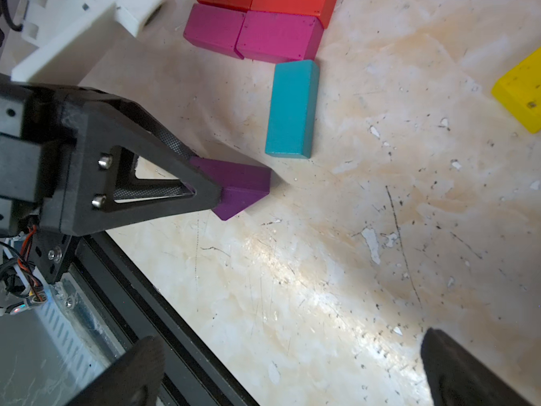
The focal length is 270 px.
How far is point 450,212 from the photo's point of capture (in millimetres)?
147

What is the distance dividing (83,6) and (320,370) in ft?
0.772

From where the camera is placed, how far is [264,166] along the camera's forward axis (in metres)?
0.208

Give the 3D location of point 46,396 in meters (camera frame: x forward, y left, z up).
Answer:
(0.320, 0.241, -0.195)

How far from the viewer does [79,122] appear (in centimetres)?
14.0

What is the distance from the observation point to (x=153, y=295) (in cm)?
25.7

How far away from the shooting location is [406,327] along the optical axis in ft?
0.509

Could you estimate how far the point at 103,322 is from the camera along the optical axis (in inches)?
11.26

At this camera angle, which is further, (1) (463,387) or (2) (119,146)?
(2) (119,146)

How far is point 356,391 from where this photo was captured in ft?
0.549

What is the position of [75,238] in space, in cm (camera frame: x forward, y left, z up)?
(31.2, 21.0, -3.5)

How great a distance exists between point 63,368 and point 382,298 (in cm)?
33.8

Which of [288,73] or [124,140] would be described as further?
[288,73]

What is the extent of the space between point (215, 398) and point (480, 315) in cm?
19.1

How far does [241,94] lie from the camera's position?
0.730 feet

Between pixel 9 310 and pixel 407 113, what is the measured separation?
0.454 meters

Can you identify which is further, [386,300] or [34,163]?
[386,300]
